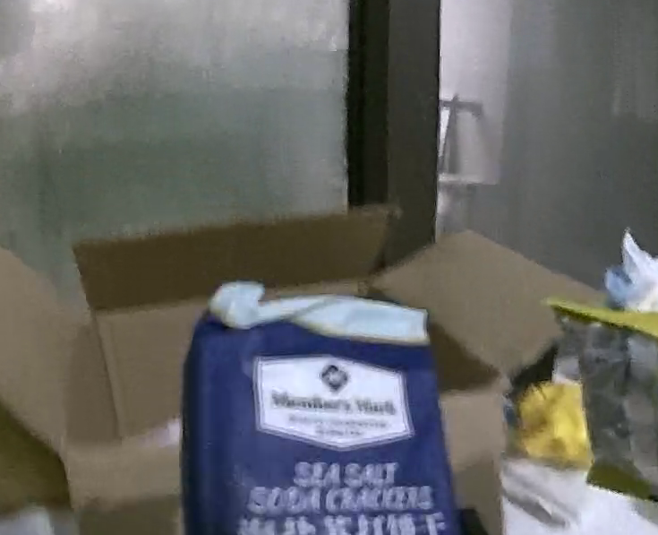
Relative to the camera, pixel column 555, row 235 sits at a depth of 67 cm.
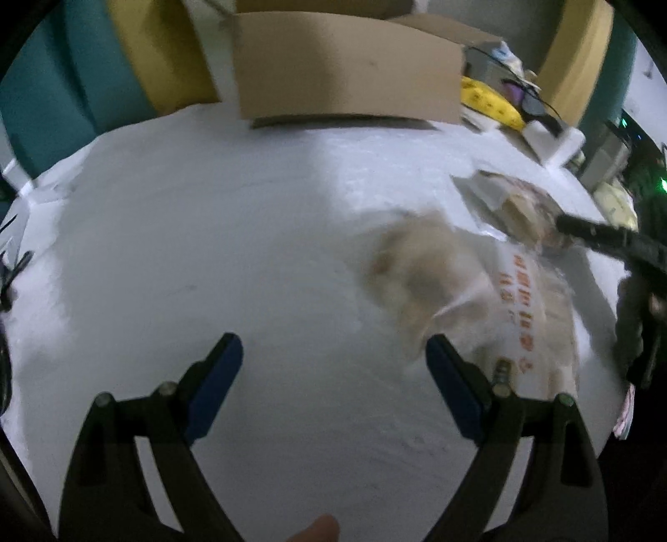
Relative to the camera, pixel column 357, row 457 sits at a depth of 9 cm.
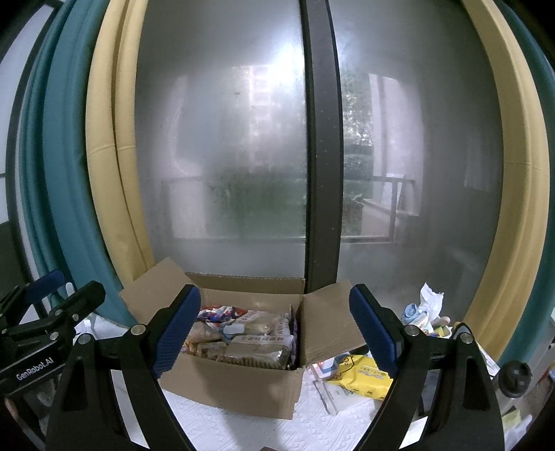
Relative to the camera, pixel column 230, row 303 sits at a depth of 52 cm.
